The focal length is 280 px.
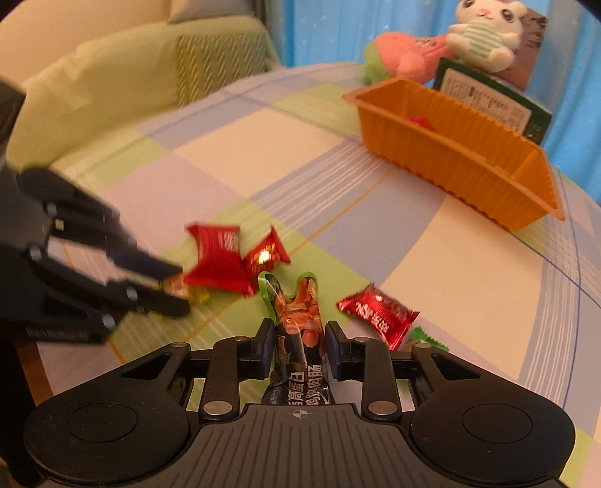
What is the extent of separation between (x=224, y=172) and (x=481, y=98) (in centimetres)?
39.2

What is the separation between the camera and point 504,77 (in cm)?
33.8

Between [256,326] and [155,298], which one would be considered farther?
[256,326]

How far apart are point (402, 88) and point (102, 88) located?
1.194 m

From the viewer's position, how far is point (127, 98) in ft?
3.037

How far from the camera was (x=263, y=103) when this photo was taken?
1.289ft

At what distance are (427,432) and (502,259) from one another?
0.256m

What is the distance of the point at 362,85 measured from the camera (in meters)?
0.484

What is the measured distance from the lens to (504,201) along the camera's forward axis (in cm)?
22.8

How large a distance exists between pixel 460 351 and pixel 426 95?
1.239ft

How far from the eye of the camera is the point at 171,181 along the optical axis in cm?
26.7

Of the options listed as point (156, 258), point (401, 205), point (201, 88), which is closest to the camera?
point (156, 258)

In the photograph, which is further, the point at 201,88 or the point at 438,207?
the point at 201,88

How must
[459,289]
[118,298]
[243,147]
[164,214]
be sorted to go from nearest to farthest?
[118,298], [459,289], [164,214], [243,147]

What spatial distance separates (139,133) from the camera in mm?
336

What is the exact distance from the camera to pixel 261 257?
0.191m

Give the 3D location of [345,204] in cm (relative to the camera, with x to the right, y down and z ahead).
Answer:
(4.3, -5.2, 25.8)

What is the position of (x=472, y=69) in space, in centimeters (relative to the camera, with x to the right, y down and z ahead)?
(26.2, -28.8, 29.2)

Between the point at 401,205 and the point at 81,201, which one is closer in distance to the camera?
the point at 81,201

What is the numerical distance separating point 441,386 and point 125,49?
137.9 centimetres

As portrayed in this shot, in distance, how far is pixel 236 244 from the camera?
0.665 ft

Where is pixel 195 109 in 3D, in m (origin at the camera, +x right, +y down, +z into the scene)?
(-0.165, -0.238, 0.379)

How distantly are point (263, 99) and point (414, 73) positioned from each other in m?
0.266
